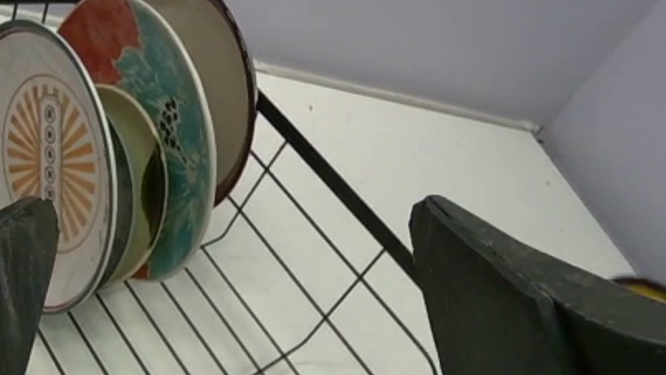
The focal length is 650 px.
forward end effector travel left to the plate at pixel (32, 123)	8.1 in
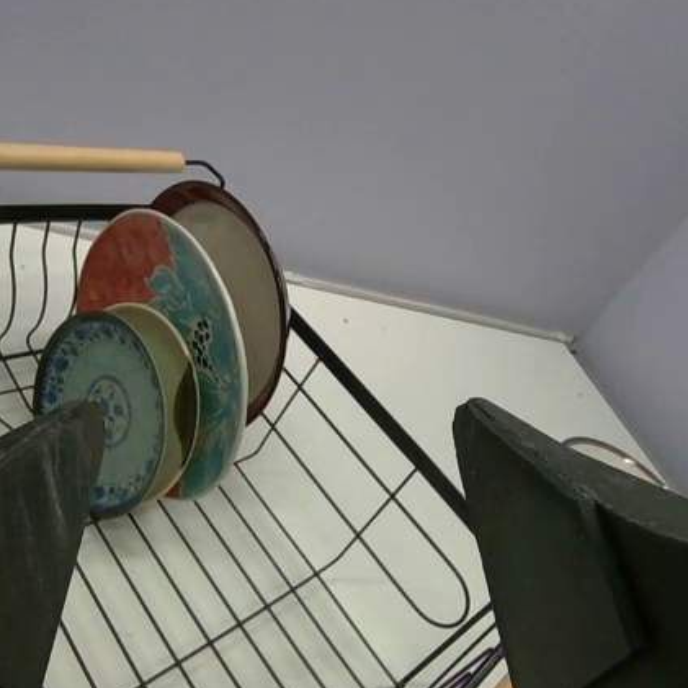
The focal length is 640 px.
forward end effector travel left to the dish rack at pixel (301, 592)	3.1 in
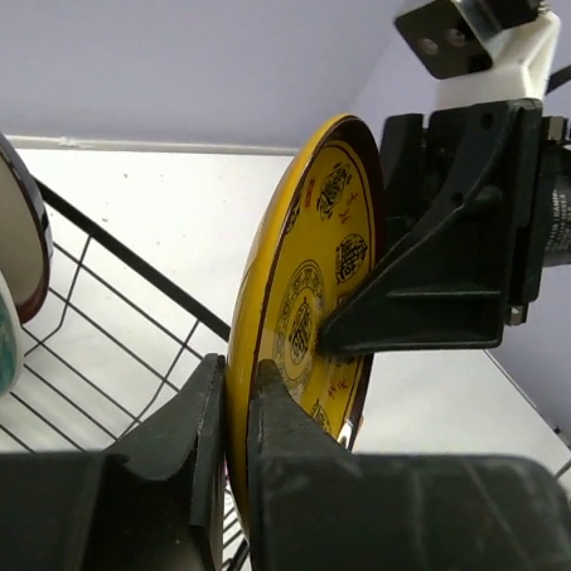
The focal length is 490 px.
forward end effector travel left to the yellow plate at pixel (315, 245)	2.0 in
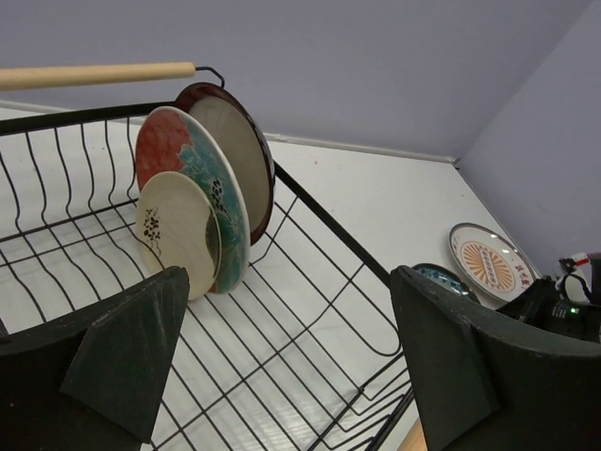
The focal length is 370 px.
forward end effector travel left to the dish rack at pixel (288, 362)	2.9 in
